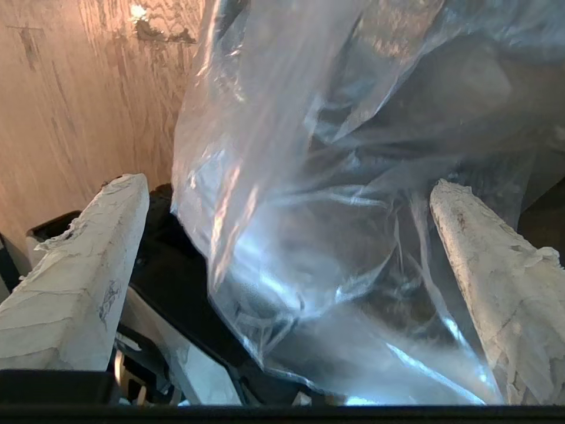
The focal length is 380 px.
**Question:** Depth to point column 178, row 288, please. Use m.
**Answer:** Estimated at 0.465 m.

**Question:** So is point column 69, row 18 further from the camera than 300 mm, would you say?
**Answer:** Yes.

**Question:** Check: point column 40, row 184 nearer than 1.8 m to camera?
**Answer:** Yes.

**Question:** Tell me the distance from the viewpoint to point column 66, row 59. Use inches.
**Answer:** Point column 66, row 59 sits about 27.7 in away.

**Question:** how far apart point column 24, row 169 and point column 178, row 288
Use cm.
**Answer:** Around 85.4 cm, point to point.

